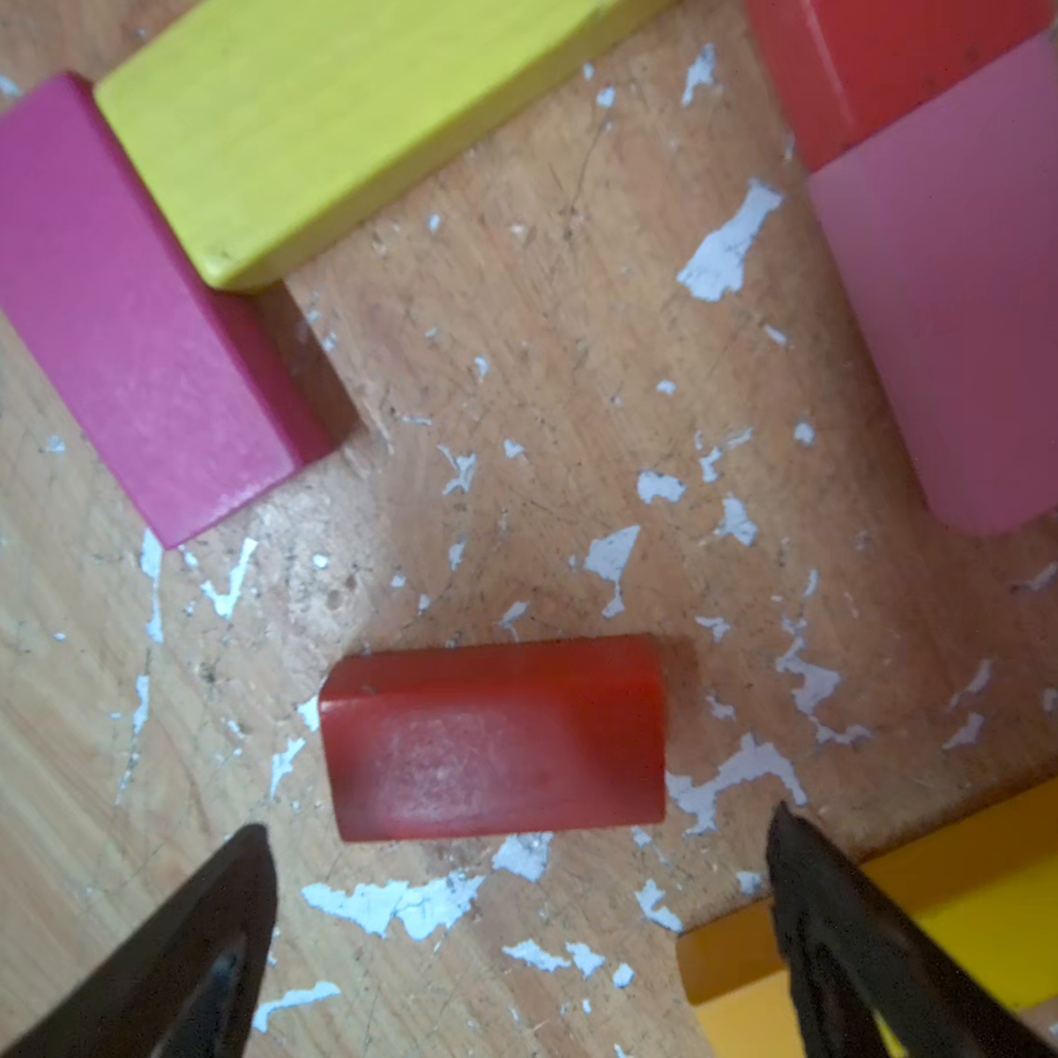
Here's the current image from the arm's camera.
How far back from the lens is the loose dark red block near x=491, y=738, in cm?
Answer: 10.4 centimeters.
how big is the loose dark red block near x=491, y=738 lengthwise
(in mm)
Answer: 60 millimeters.
